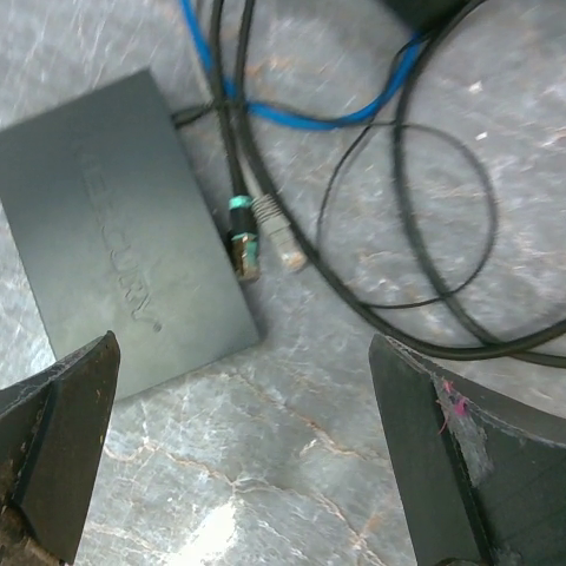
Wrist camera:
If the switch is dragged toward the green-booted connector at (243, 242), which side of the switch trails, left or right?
left
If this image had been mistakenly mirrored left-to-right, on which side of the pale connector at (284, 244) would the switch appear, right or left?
right
